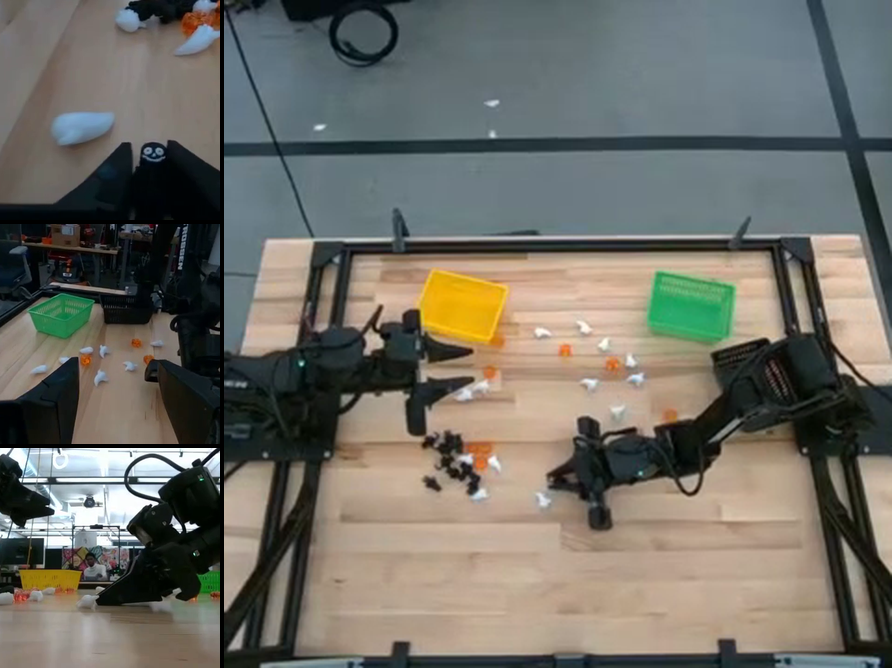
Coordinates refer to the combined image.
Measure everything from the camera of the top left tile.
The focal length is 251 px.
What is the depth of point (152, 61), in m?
0.155
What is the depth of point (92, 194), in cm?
6.3
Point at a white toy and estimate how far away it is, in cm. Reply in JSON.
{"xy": [80, 127], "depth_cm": 11.4}
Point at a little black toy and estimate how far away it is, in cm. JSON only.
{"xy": [153, 156], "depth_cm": 9.4}
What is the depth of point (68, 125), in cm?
11.4
